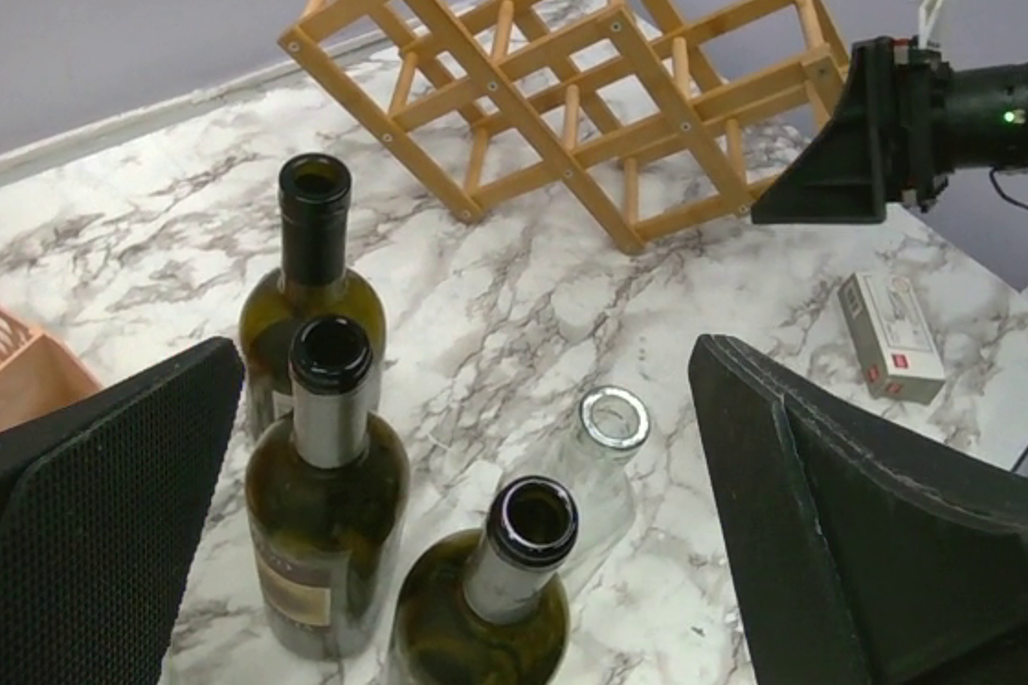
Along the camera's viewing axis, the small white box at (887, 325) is 681mm out.
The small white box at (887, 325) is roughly 65mm across.
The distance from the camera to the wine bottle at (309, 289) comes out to 361mm.
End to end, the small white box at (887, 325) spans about 119mm.
